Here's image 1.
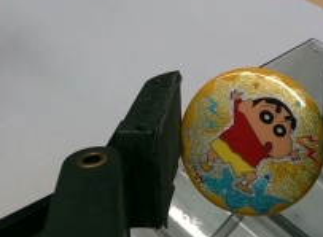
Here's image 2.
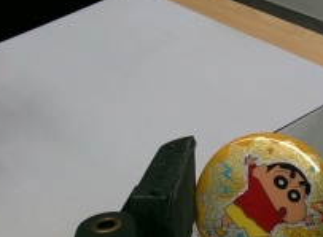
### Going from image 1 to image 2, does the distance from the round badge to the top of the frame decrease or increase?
increase

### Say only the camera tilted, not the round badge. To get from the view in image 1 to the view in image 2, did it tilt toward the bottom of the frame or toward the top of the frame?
toward the top of the frame

